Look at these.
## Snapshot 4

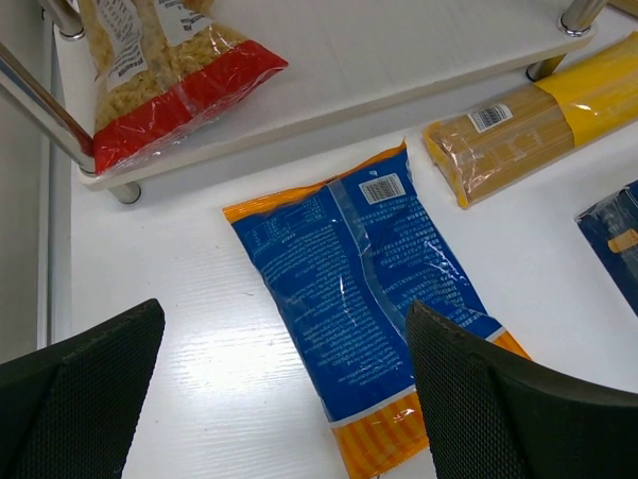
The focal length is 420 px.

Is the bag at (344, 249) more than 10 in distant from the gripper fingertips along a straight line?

no

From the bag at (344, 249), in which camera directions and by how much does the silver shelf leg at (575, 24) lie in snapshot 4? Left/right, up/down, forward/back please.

right 8.5 in, then up 8.2 in, then forward 1.4 in

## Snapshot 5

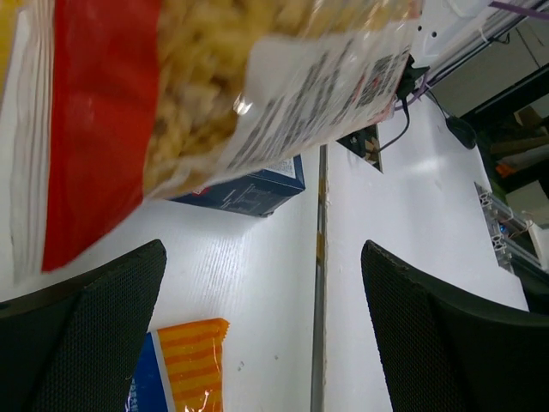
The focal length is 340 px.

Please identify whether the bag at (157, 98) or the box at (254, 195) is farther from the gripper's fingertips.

the box

